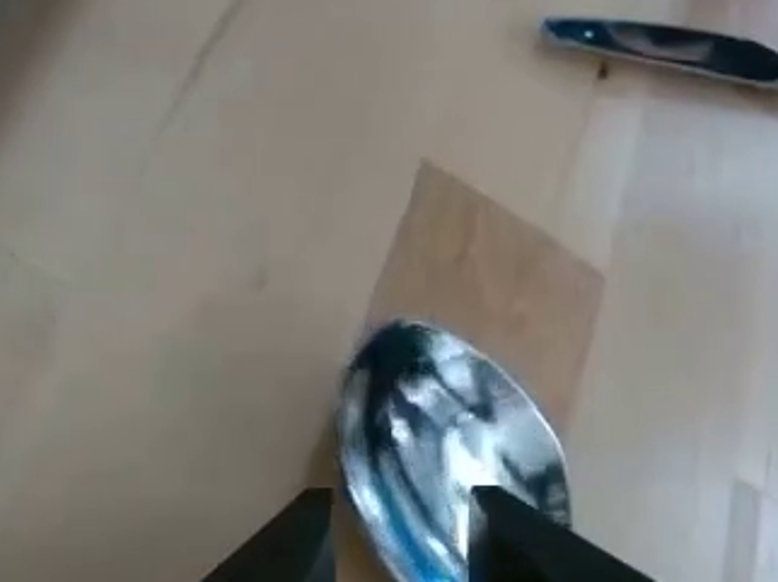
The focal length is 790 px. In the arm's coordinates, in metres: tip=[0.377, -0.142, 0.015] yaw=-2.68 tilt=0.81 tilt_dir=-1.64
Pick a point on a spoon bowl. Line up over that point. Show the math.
Spoon bowl: at (450, 447)
Spot straight below the gripper: (377, 532)
Offset right in the picture ≈ 0.012 m
Offset up in the picture ≈ 0.014 m
Picture right, in the arm's axes = (cos(yaw), sin(yaw)) = (cos(-2.68), sin(-2.68)) = (-0.895, -0.445)
Picture up, in the arm's axes = (-sin(yaw), cos(yaw)) = (0.445, -0.895)
Move = offset right × picture right + offset up × picture up = 0.012 × (-0.895, -0.445) + 0.014 × (0.445, -0.895) = (-0.005, -0.018) m
Target = tip + move = (0.377, -0.142) + (-0.005, -0.018) = (0.372, -0.160) m
Distance to move = √((-0.005)² + (-0.018)²) = 0.019 m
Lined up to begin with (within 0.02 m)? 0.019 < 0.02, so yes
